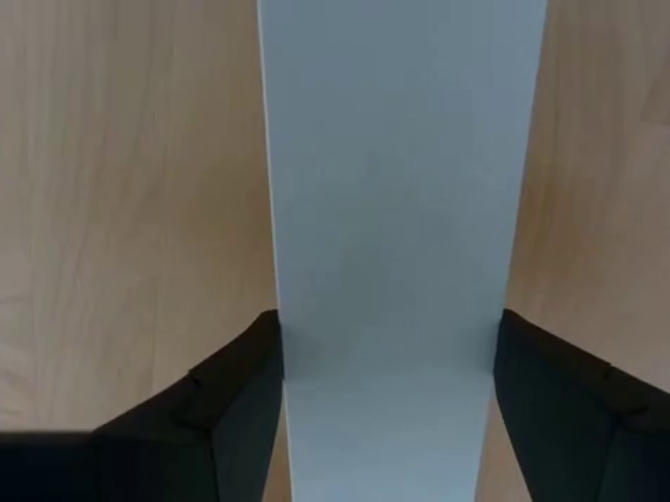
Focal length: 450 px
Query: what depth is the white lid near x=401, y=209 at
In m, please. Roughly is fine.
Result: 0.09 m.
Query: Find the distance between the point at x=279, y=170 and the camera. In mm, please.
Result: 85 mm.
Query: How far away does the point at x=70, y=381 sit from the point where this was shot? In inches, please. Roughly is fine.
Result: 6 in.
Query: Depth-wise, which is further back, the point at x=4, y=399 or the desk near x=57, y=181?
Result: The point at x=4, y=399.
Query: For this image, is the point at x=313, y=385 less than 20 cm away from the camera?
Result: Yes.
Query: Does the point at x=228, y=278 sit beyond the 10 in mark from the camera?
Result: No.
